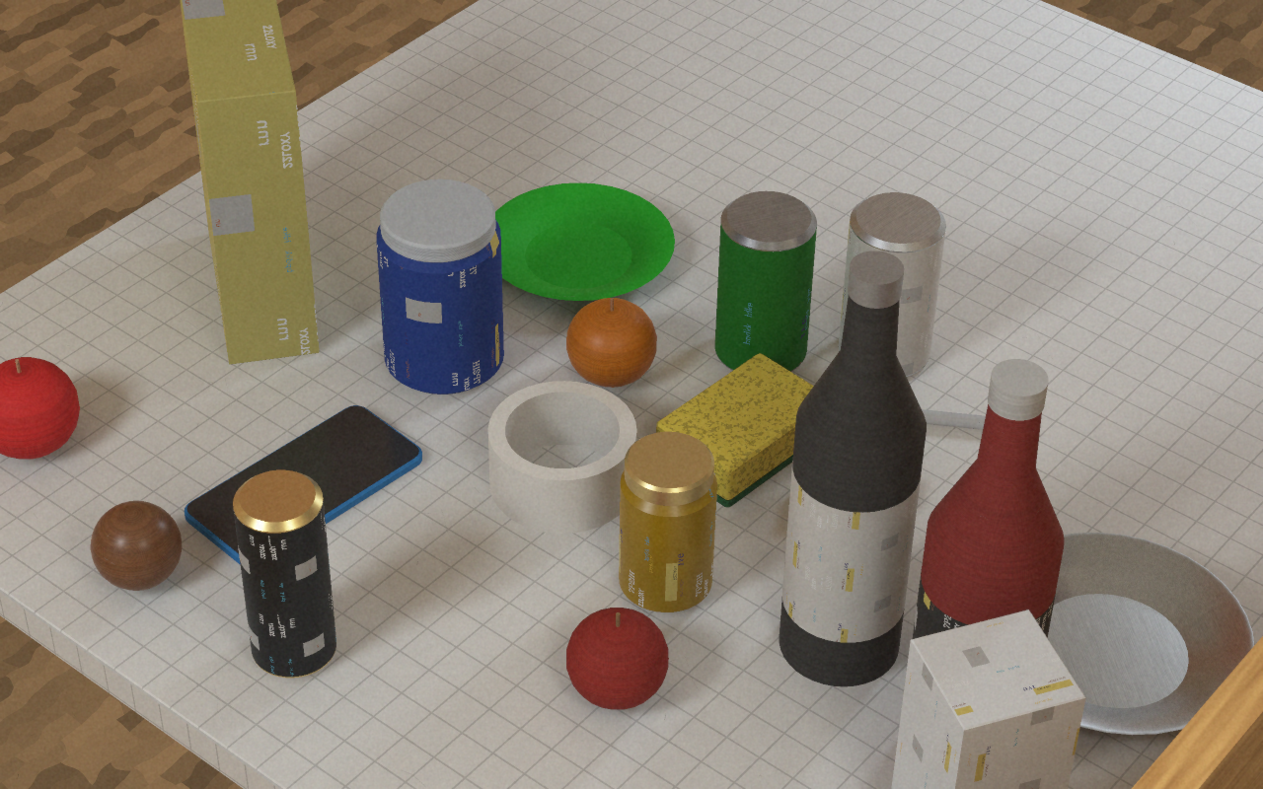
For this photo, is the spot at pixel (1205, 40) or the jar seen at (667, 522) closer to the camera? the jar seen at (667, 522)
What's the distance to the can seen at (285, 572) from the camera position? about 1.47 m
quick q: the phone seen at (326, 455) under 1 m from the cam? Reply YES or NO. NO
how far the can seen at (285, 572) from the phone seen at (326, 455) about 0.22 m
For this image, determine the depth of the spot at pixel (1025, 717). about 1.28 m
the spot at pixel (1047, 757) further than 3 m from cam
Reply YES or NO. NO
